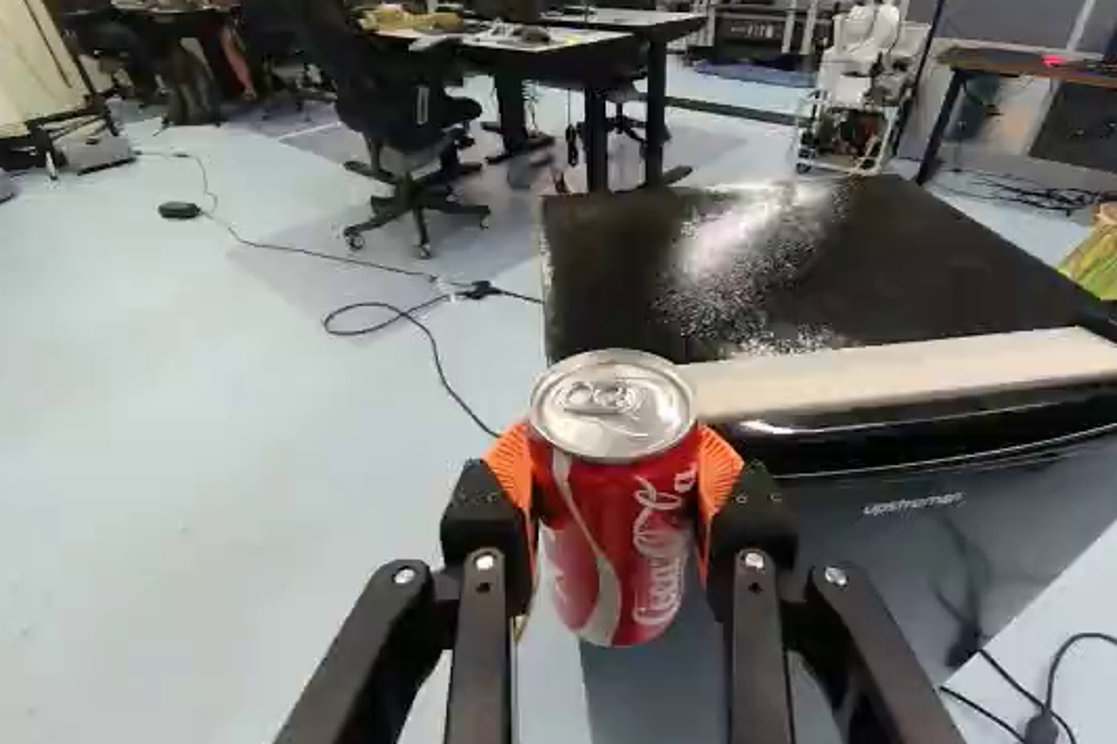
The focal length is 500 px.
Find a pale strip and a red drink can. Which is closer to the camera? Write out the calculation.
Pale strip: at (1000, 361), depth ~ 35.3 cm
Red drink can: at (612, 428), depth ~ 15.3 cm
Comparison: 15.3 < 35.3
Closer: red drink can
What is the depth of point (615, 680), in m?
0.50
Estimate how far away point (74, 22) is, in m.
3.51
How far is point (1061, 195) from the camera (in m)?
2.66
